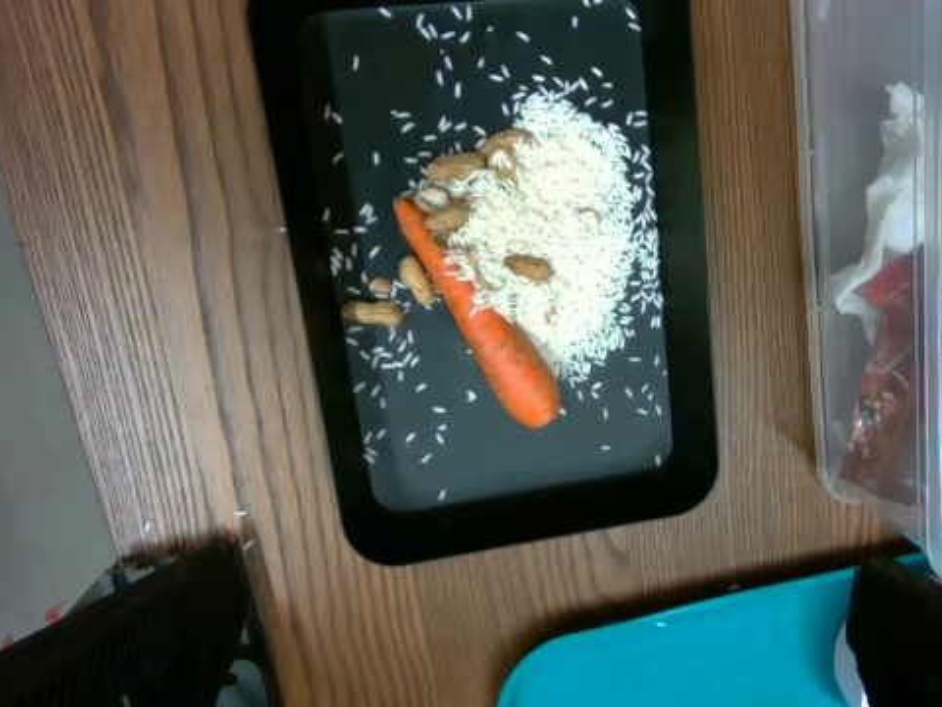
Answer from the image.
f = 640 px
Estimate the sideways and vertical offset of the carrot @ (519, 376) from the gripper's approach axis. To line the gripper up with the carrot @ (519, 376) in its own frame, it should move 15 mm left and 74 mm down.
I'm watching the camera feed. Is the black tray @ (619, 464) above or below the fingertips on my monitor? In the 2D image, the black tray @ (619, 464) is above the fingertips.
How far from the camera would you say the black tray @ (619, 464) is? The camera's distance to the black tray @ (619, 464) comes out to 355 mm.
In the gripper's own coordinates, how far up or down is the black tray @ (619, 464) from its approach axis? The gripper's vertical error to the black tray @ (619, 464), expressed in its own frame, is 138 mm down.
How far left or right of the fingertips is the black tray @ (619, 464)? The arm's lateral step to align the jaws with the black tray @ (619, 464) is 39 mm right.
